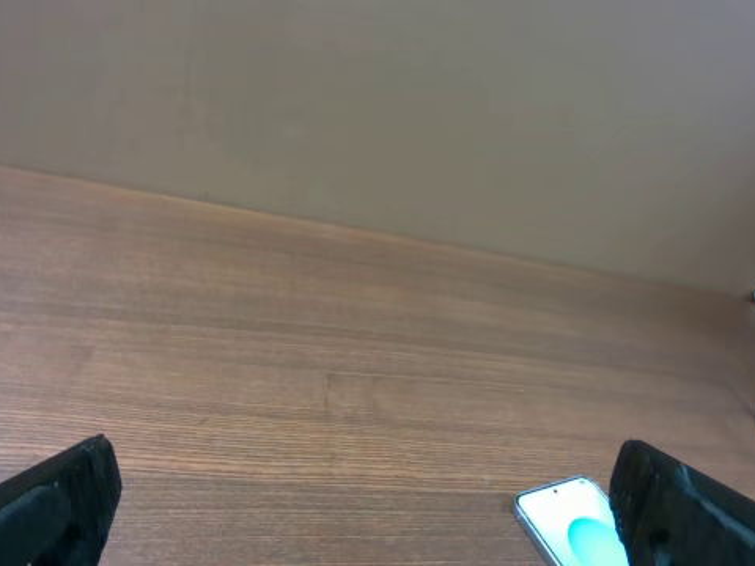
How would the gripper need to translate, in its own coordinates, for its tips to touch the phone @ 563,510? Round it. The phone @ 563,510 is 12 cm to the right, 20 cm down and 16 cm forward.
